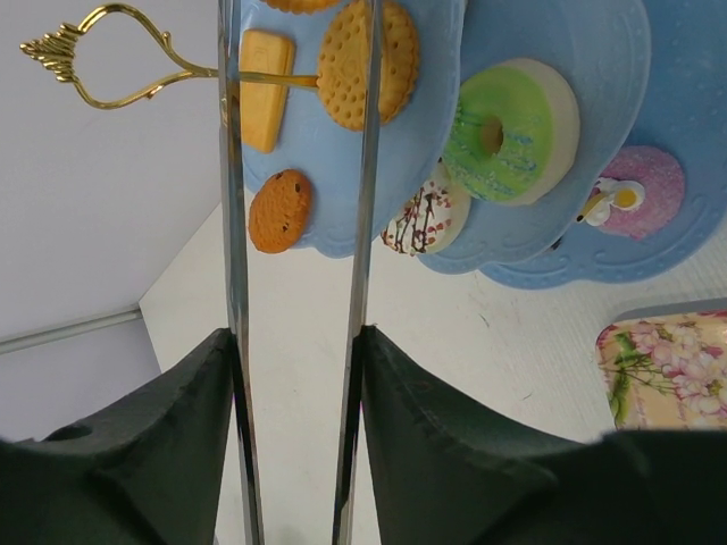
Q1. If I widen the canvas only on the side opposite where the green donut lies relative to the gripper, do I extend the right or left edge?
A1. Left.

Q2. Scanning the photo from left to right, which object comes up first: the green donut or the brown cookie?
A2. The brown cookie.

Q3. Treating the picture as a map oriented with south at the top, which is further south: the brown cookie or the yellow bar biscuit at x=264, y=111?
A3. The yellow bar biscuit.

